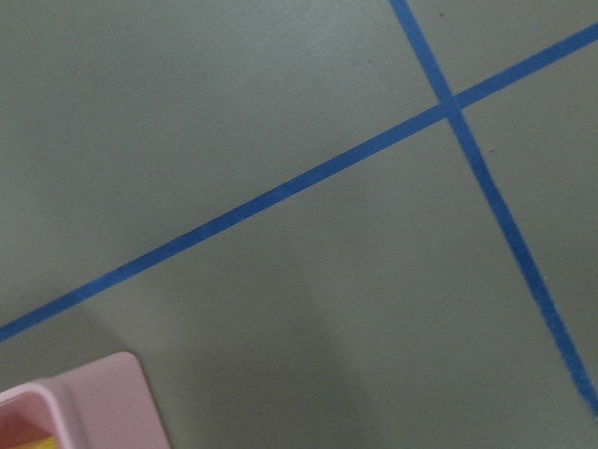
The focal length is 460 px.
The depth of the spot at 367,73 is 30.8 centimetres.
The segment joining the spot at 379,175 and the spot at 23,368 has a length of 29.3 centimetres.
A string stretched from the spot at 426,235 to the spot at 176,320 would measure 18.2 centimetres.
